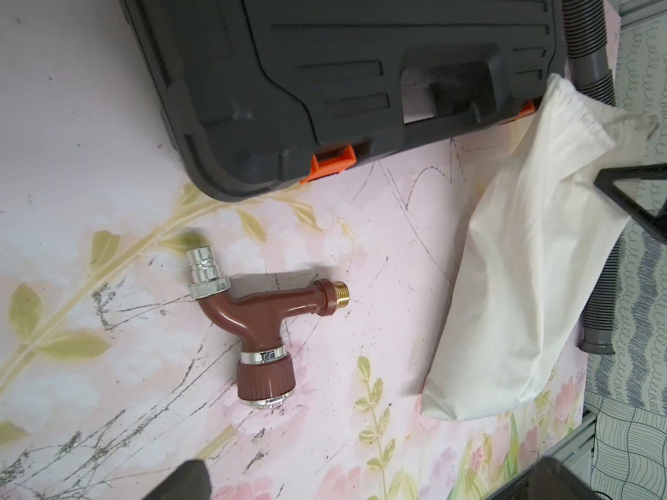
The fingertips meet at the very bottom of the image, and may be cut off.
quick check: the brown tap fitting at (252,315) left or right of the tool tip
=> Left, as far as I can tell.
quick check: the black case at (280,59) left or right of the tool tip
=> Left, as far as I can tell.
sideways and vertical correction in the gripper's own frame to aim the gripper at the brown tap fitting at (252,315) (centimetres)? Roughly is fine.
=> It's 8cm left and 4cm down.
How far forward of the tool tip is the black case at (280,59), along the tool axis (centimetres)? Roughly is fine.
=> 13cm in the pointing direction.
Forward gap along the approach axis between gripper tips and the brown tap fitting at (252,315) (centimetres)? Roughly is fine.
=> 13cm forward.
